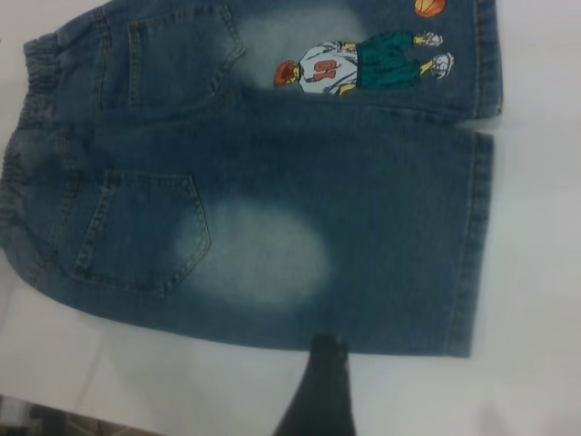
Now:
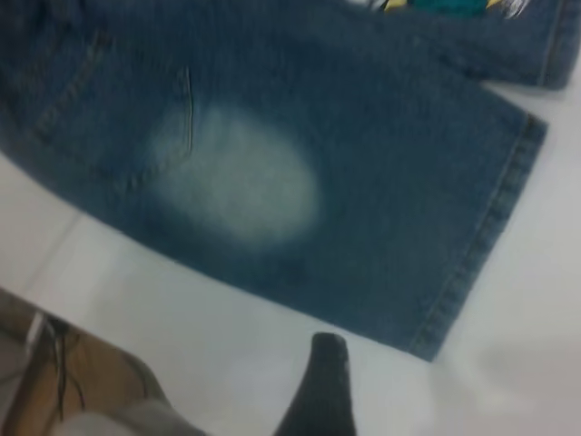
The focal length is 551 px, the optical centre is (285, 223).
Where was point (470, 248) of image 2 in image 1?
[466, 253]
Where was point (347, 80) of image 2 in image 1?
[322, 151]
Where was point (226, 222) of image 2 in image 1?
[256, 294]
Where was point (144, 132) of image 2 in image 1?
[167, 241]
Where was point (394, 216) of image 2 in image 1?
[395, 246]
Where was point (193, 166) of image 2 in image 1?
[216, 256]
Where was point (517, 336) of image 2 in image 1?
[530, 313]
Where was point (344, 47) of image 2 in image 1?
[312, 128]
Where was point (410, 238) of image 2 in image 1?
[414, 260]
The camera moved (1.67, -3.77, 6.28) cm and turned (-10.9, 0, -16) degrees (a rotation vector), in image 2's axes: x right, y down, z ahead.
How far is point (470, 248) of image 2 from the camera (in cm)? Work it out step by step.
Same point in image 1: (466, 253)
Lens distortion: small
With the camera's turn undone = (466, 253) rotated by (10.9, 0, 16) degrees = (465, 198)
Disparity in y = 198 - 248 = -50 px
Pixels from centre = 198 - 223 = -25 px
Depth = (focal length * move down - pixels from centre * move ahead) / disparity = (551 * (-3.77) - (-25) * 6.28) / (-50) = (-2077.27 - (-157)) / (-50) = -1920.27 / (-50) = 38.4 cm
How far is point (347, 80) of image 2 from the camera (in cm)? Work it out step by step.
Same point in image 1: (322, 151)
Lens distortion: small
With the camera's turn undone = (322, 151) rotated by (10.9, 0, 16) degrees = (358, 56)
Disparity in y = 56 - 80 = -24 px
Pixels from centre = 56 - 223 = -167 px
Depth = (focal length * move down - pixels from centre * move ahead) / disparity = (551 * (-3.77) - (-167) * 6.28) / (-24) = (-2077.27 - (-1048.76)) / (-24) = -1028.51 / (-24) = 42.9 cm
